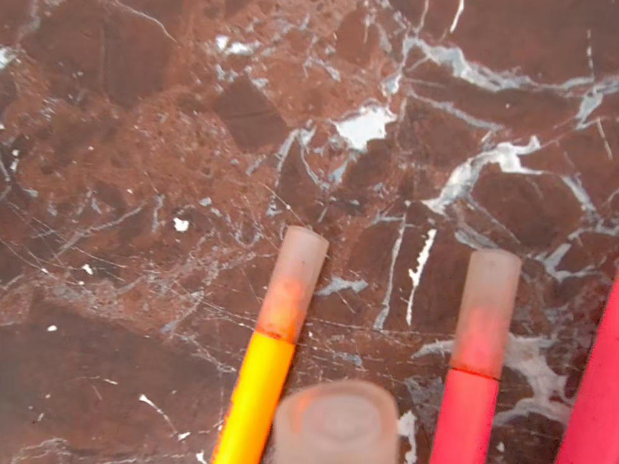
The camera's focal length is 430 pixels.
Could you tell me the width of the peach pen cap at column 492, row 277? Reply in plain English.
Answer:
Somewhere near 0.6 inches.
Estimate depth: the peach pen cap at column 492, row 277. Reply in plain English.
Answer:
Estimated at 5.1 inches.
real length of the peach pen cap at column 492, row 277? Reply in plain English.
Answer:
I'd put the peach pen cap at column 492, row 277 at 1.4 inches.
